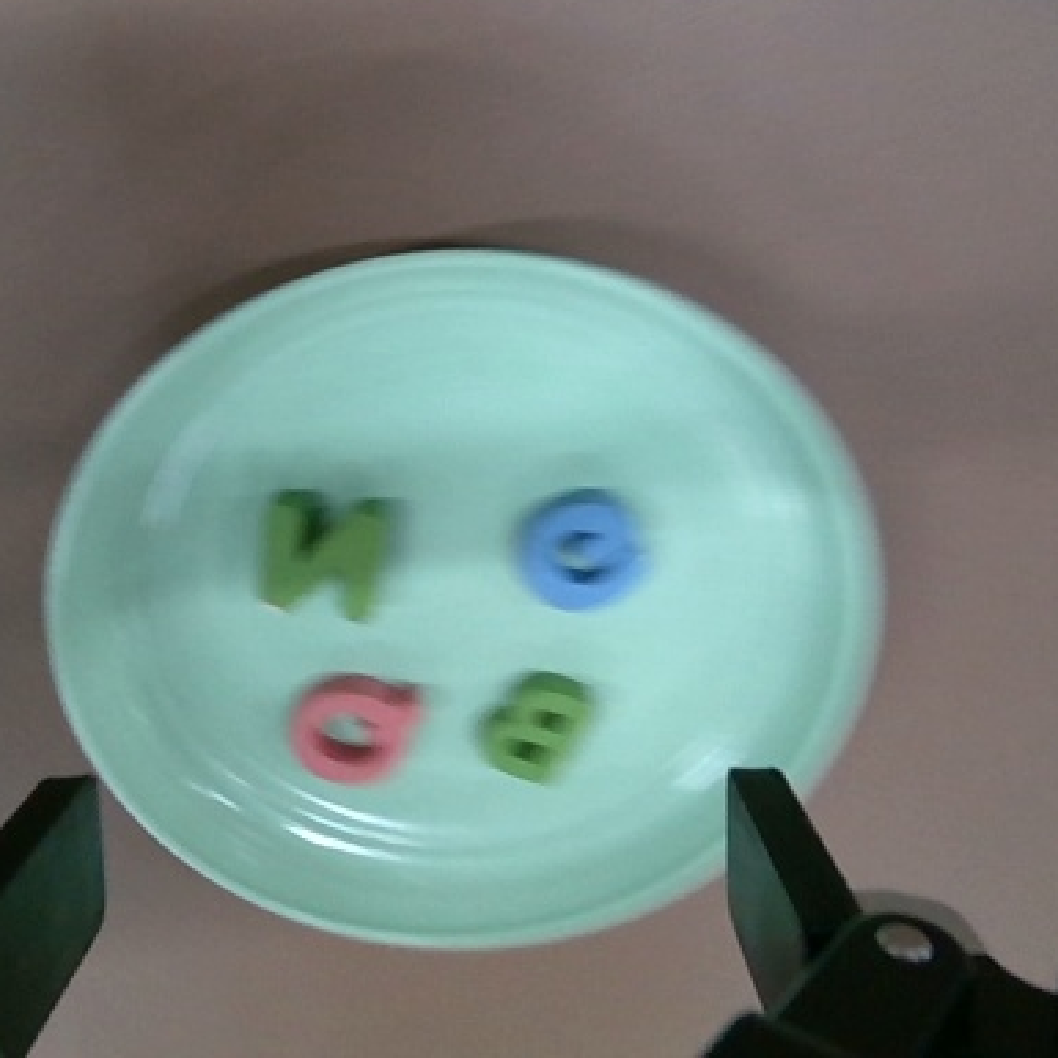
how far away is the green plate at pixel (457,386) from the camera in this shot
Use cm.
25.3cm.
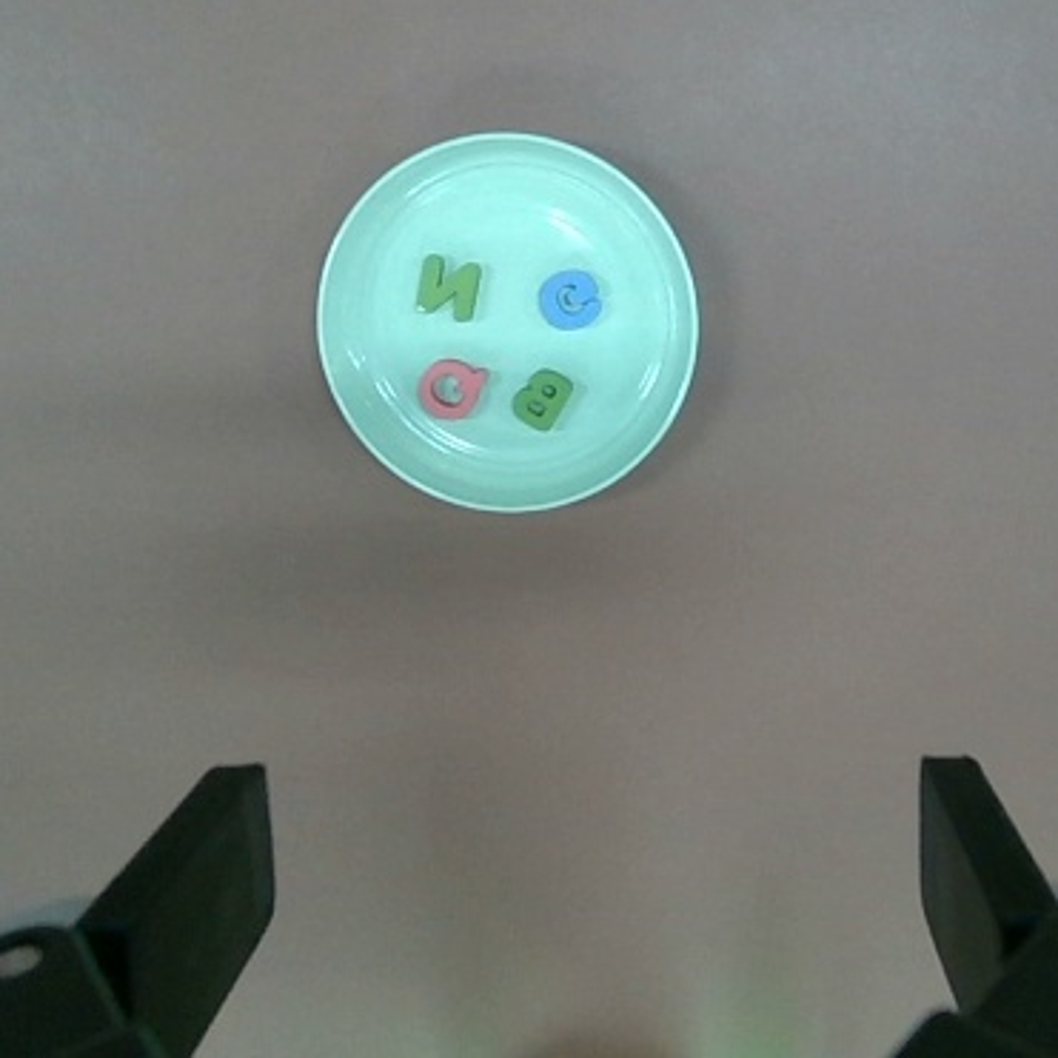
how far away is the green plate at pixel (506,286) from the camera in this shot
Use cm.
59.3cm.
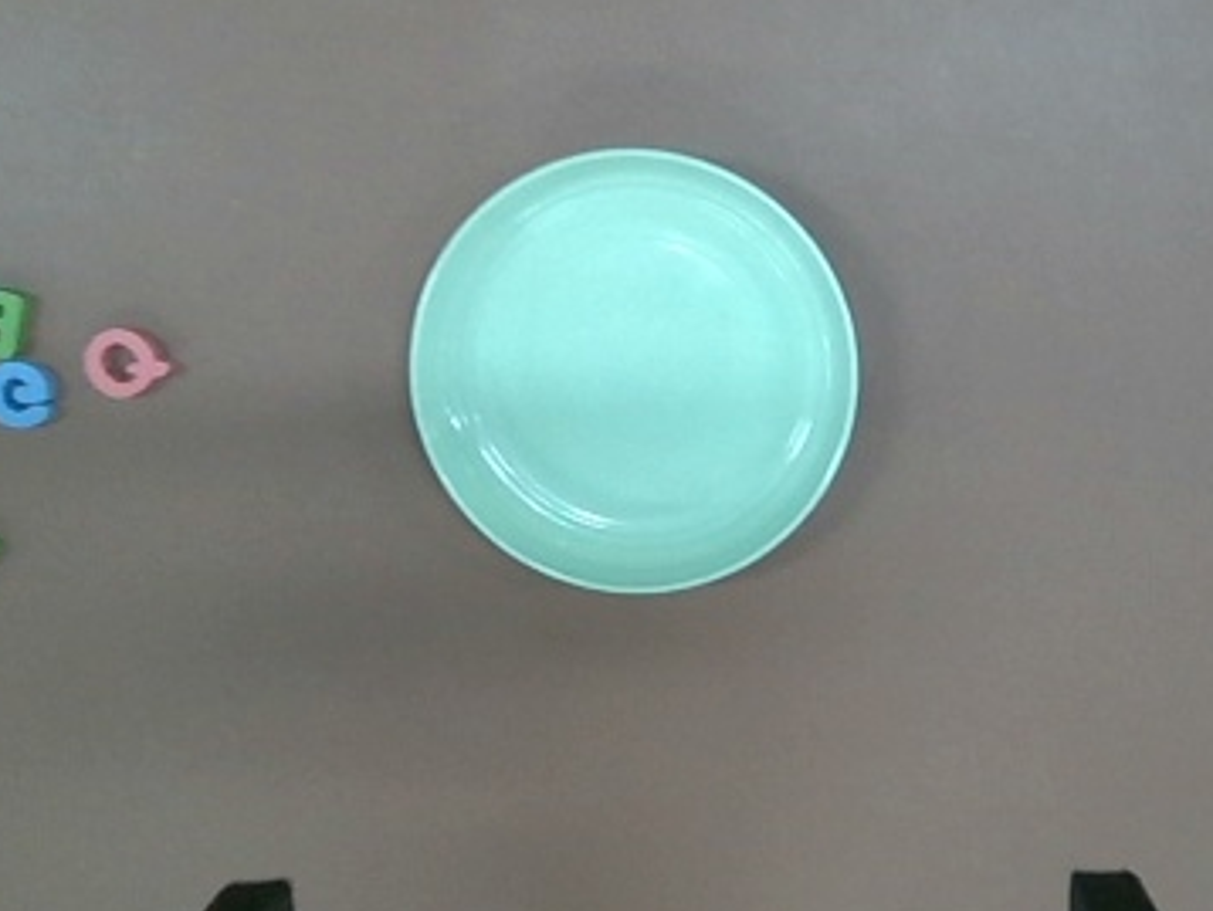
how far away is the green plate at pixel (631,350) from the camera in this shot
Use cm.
60.0cm.
